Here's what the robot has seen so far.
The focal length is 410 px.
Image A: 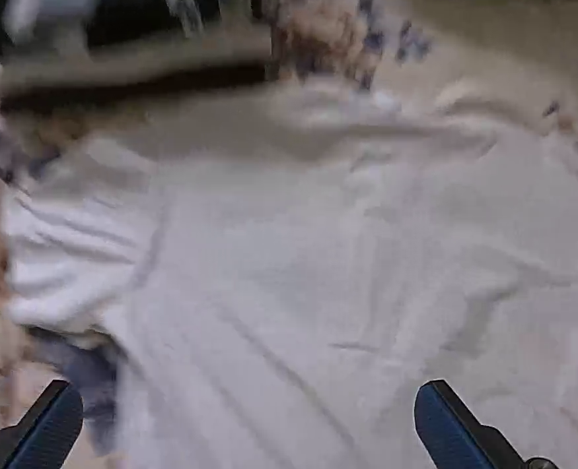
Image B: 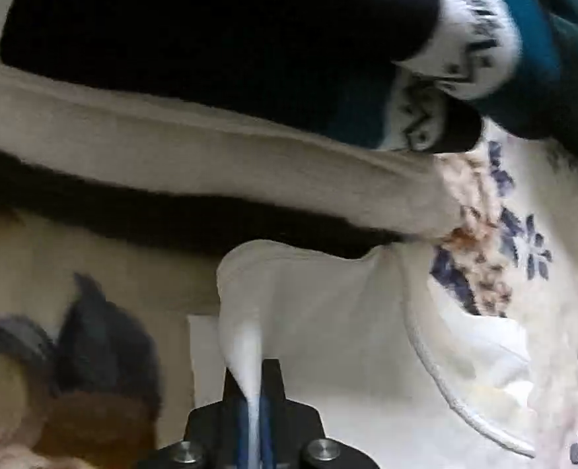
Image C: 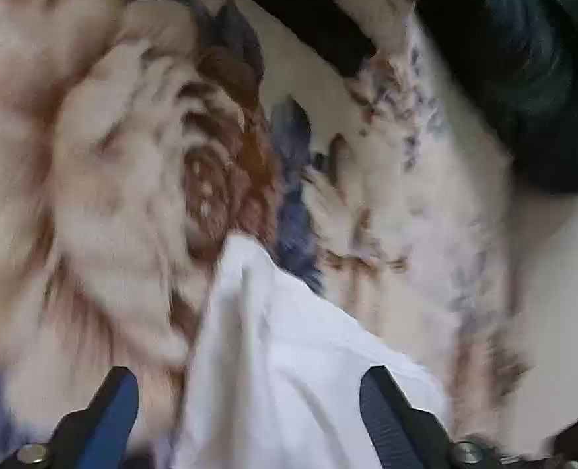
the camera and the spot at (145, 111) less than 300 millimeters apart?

yes

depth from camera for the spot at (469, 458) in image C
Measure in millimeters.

71 millimeters

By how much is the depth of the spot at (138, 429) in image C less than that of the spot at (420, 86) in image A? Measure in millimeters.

238 millimeters

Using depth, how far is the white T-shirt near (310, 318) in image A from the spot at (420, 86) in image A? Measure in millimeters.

246 millimeters

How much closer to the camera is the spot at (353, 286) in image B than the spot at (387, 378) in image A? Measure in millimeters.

159 millimeters

